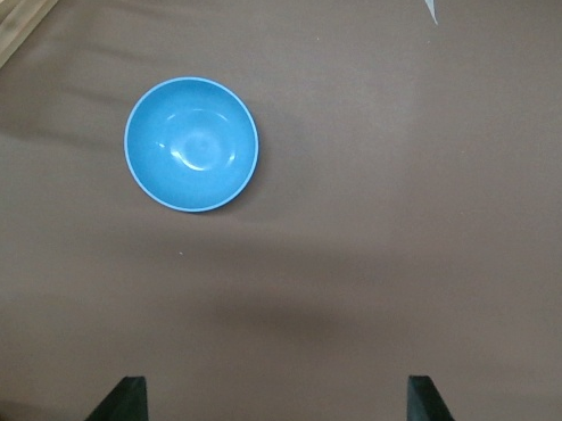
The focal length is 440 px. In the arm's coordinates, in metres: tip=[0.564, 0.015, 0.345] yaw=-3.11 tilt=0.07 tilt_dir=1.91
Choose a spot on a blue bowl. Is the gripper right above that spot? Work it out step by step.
Blue bowl: pixel (192, 145)
Where the gripper would land: (290, 225)
Error right in the picture ≈ -0.104 m
Error up in the picture ≈ 0.094 m
Picture right, in the arm's axes = (cos(yaw), sin(yaw)) = (cos(-3.11), sin(-3.11)) = (-1.000, -0.032)
Picture up, in the arm's axes = (-sin(yaw), cos(yaw)) = (0.032, -1.000)
Move = error right × picture right + error up × picture up = -0.104 × (-1.000, -0.032) + 0.094 × (0.032, -1.000) = (0.107, -0.091) m
Goal = tip + move = (0.564, 0.015) + (0.107, -0.091) = (0.671, -0.076) m
Distance to move = √(0.107² + (-0.091)²) = 0.140 m
Lined up (within 0.02 m)? 0.140 ≥ 0.02, so no
